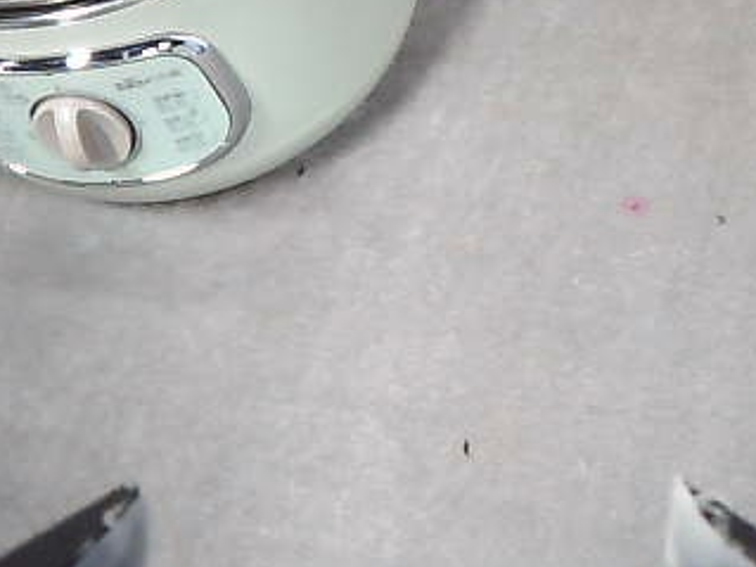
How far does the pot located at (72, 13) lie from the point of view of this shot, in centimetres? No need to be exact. Depth: 38 centimetres.
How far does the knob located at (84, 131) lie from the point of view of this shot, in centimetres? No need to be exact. Depth: 41 centimetres.
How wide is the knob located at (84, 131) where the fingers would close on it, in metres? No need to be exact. The knob located at (84, 131): about 0.04 metres.
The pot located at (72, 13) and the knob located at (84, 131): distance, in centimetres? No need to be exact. Somewhere around 5 centimetres.
